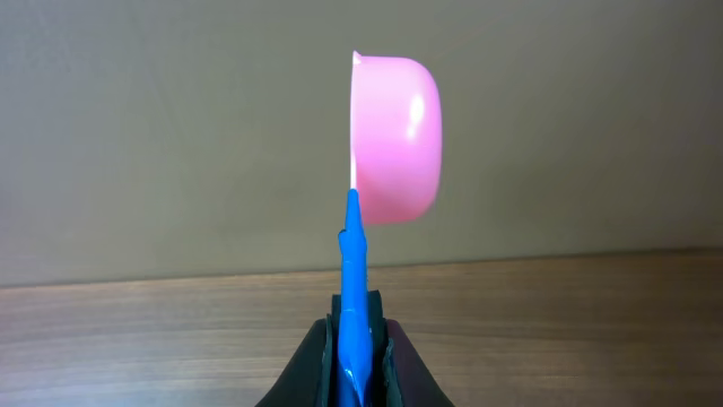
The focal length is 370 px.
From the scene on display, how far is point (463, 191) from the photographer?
47.9 cm

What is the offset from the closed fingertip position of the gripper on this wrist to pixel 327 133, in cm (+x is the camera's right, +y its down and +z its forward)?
(-3.5, -11.5, 33.1)

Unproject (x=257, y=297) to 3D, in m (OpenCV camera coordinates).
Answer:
(-0.150, 0.142, 0.546)

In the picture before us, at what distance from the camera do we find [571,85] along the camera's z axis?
38.5 centimetres

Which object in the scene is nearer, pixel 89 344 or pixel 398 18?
pixel 398 18

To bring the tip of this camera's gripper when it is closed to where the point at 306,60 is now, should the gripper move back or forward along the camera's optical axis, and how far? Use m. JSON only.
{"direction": "forward", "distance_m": 0.277}

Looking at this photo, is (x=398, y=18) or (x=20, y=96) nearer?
(x=398, y=18)

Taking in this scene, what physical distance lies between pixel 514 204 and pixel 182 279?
1.695ft

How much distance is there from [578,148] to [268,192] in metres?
0.389

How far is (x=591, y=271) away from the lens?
52.6 centimetres

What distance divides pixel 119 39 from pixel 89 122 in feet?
0.389

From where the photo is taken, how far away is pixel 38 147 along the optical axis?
442mm

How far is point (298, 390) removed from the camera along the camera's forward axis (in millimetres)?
60

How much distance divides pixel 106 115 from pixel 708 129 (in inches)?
27.19

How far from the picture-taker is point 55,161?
454 millimetres

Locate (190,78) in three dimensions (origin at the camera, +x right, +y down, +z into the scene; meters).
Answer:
(-0.177, -0.131, 0.384)

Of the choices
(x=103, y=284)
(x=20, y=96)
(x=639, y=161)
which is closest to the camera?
(x=20, y=96)

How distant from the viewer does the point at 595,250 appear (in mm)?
549

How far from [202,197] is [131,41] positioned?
0.201 metres

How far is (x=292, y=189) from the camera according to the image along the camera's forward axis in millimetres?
479

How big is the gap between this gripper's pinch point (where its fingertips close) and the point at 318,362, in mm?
27

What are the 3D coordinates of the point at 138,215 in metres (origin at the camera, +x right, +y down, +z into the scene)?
(-0.308, 0.018, 0.512)

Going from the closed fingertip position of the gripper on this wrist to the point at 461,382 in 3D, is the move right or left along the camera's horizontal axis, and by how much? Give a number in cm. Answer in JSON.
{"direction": "right", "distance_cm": 12.2}

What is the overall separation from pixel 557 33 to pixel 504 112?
0.089 m

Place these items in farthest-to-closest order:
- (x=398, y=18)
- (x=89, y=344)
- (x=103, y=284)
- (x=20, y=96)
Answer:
(x=103, y=284) > (x=89, y=344) > (x=20, y=96) > (x=398, y=18)

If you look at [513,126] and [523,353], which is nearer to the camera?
[513,126]

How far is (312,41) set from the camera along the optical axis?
14.14 inches
